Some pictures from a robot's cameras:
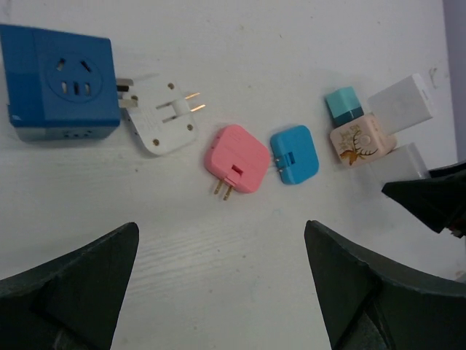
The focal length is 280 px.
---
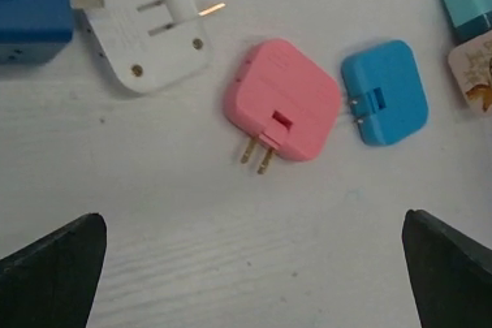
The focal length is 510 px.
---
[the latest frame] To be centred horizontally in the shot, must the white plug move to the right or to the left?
Right.
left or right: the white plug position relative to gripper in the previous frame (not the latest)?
Left.
